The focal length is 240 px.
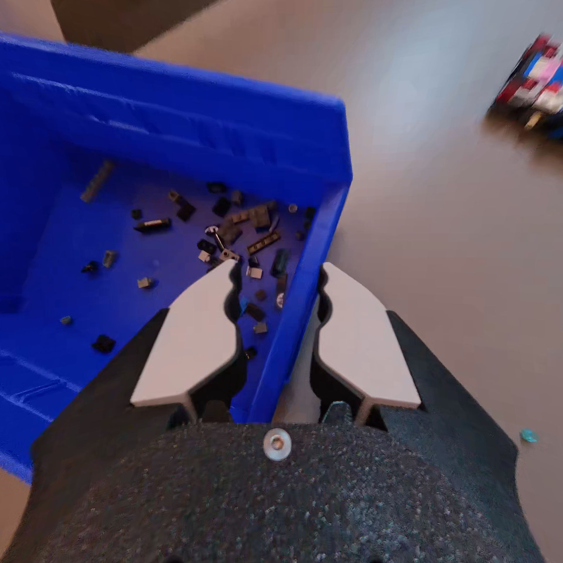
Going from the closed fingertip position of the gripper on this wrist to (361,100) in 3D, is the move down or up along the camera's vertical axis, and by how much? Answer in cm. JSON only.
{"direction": "up", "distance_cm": 15.1}

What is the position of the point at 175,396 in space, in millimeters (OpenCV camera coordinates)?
(-28, 30, 61)

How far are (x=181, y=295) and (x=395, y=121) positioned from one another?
228mm

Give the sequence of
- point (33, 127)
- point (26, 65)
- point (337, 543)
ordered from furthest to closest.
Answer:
point (33, 127)
point (26, 65)
point (337, 543)

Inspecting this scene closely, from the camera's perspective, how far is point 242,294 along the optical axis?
21.0 cm

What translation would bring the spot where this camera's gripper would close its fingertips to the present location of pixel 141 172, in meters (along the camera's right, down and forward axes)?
(-0.138, -0.099, 0.090)

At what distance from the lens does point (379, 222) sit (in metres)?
0.20

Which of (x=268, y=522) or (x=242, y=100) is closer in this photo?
(x=268, y=522)

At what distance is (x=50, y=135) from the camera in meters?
0.23

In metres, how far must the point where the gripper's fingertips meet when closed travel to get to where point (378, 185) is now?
0.12

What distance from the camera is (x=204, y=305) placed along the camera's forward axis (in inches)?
3.64

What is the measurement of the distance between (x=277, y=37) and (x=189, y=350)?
0.30m

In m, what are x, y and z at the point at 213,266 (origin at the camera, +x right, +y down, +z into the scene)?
(-0.061, -0.014, 0.214)

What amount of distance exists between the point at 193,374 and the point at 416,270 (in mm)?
187

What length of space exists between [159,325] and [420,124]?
0.816 ft

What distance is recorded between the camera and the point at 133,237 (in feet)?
0.75

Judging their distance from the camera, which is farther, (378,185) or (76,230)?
(76,230)

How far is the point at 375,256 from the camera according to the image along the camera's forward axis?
19.7cm

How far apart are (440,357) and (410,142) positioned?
178mm

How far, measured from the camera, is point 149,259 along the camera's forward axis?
0.22 meters

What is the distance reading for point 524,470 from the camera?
168mm

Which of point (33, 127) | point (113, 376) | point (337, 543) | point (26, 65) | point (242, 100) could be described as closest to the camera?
point (337, 543)

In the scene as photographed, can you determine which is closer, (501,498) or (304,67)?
(501,498)

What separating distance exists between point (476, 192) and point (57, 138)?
384mm

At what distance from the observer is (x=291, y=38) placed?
22.5 centimetres

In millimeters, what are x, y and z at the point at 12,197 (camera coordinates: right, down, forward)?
(-244, -76, 214)

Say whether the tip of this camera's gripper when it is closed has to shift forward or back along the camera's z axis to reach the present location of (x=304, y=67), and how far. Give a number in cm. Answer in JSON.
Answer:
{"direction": "forward", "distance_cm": 7.7}
